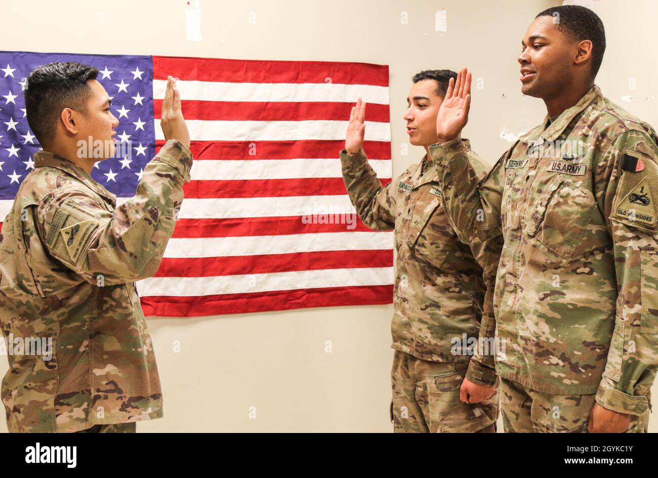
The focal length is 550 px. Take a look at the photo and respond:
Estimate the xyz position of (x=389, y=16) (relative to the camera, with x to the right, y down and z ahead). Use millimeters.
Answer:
(321, -1170, 2896)

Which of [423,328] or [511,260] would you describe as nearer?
[511,260]

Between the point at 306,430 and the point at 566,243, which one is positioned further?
the point at 306,430

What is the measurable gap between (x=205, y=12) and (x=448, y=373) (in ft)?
6.60

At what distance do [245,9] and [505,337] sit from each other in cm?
204

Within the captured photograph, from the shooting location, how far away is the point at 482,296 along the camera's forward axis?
2039mm

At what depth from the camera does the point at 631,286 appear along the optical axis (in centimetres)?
132

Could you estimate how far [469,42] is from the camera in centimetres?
301

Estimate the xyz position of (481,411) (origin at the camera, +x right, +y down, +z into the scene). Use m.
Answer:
(0.55, 0.62, 1.98)

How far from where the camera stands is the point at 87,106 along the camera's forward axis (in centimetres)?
162

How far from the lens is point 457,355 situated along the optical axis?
198 cm

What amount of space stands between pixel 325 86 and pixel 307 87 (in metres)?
0.09

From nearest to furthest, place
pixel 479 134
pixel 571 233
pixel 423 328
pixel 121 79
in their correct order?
1. pixel 571 233
2. pixel 423 328
3. pixel 121 79
4. pixel 479 134

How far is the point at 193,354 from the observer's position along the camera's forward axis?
8.91 feet

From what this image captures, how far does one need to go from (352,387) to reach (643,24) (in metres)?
2.27

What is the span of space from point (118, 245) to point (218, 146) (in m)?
1.43

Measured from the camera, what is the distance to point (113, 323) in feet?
5.01

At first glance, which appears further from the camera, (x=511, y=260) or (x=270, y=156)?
(x=270, y=156)

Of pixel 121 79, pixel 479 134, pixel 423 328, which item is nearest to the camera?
pixel 423 328

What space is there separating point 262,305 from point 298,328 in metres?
0.23

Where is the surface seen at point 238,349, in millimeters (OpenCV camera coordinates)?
(-456, 560, 2777)

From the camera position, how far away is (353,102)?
286 cm
